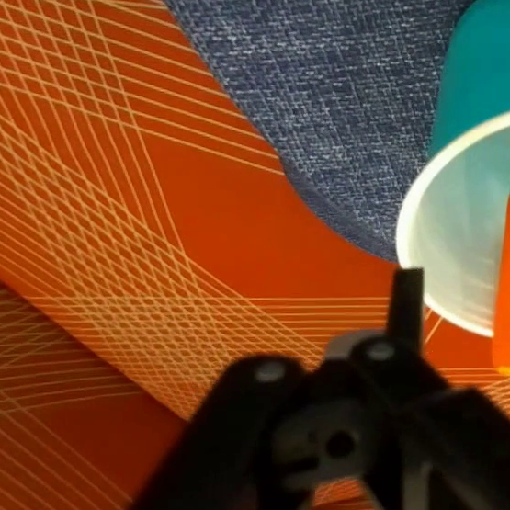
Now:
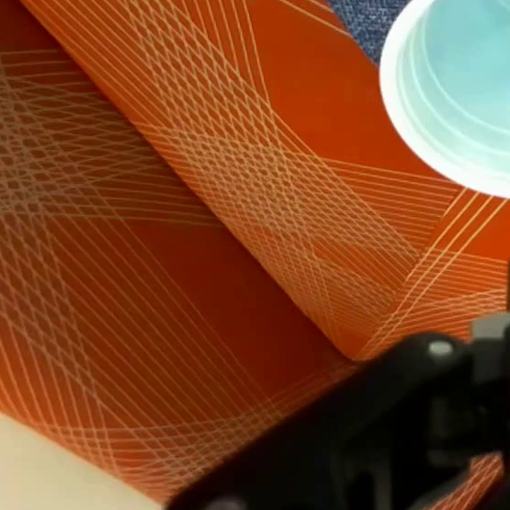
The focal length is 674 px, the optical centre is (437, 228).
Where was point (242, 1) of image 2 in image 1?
[143, 151]
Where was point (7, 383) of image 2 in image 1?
out of view
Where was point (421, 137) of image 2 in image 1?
[440, 287]
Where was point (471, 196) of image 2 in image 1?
hidden
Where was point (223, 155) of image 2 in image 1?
[137, 315]
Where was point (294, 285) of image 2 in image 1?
hidden
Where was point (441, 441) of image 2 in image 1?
on the gripper
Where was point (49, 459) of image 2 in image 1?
out of view
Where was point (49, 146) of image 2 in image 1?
out of view
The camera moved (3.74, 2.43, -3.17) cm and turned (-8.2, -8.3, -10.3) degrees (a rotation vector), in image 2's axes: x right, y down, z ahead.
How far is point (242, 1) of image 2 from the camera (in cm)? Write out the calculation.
Same point in image 1: (143, 151)
Lens distortion: small
Corrected for the turn = (143, 151) rotated by (8.2, 8.3, 10.3) degrees = (272, 15)
Parallax in x = 272 - 242 = 30 px
Pixels from centre = 272 - 437 = -165 px
Depth = (focal length * move right - pixels from centre * move ahead) / parallax = (674 * 3.74 - (-165) * (-3.17)) / 30 = (2520.76 - 523.05) / 30 = 1997.71 / 30 = 66.6 cm
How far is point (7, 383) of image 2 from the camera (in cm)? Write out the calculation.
Same point in image 1: out of view, so can't triangulate
Estimated depth ~ 75.4 cm
